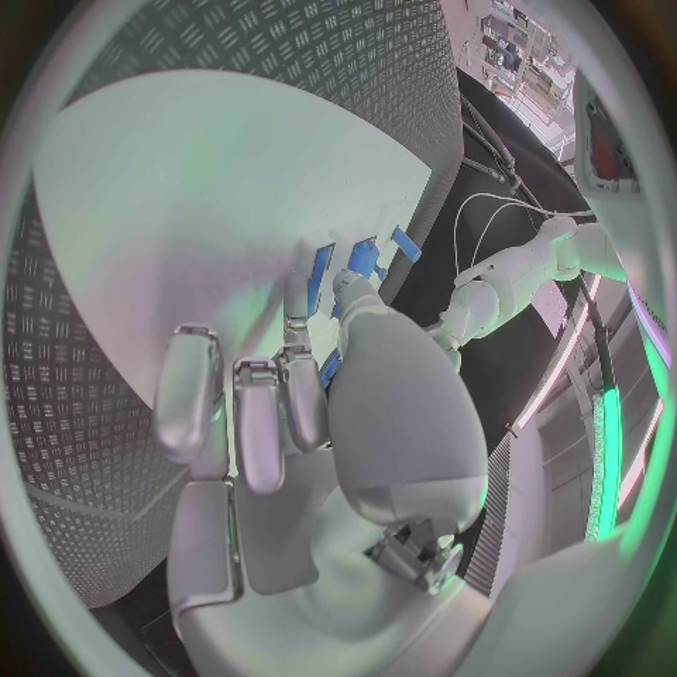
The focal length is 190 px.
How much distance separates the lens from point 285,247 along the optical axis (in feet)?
0.338

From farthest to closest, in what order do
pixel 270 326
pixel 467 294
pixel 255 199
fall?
pixel 467 294, pixel 270 326, pixel 255 199

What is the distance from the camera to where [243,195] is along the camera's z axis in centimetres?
6.5

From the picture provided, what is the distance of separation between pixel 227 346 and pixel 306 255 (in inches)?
2.60

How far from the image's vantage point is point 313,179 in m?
0.089

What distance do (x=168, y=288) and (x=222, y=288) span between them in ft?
0.088

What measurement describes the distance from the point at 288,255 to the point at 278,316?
41 millimetres

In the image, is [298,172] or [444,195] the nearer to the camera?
[298,172]

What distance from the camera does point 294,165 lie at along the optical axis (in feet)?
0.246

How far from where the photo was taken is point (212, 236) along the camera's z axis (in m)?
0.064

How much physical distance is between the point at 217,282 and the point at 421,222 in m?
0.452

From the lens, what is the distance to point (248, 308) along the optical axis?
106mm

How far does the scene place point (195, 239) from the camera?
0.058 meters

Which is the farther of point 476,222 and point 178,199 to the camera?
point 476,222

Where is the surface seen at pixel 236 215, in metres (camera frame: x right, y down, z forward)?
(-0.040, -0.041, 0.068)

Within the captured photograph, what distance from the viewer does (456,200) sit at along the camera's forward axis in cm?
55.4

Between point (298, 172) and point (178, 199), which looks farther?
point (298, 172)

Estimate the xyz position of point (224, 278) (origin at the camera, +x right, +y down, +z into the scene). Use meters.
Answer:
(-0.051, -0.022, 0.080)

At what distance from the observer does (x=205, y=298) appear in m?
0.076

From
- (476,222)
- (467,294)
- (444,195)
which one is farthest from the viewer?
(476,222)

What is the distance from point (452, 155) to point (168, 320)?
0.499 metres

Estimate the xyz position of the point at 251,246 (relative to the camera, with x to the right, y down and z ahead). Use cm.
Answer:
(-3.9, -3.5, 8.3)

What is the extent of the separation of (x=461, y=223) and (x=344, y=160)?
0.761 m
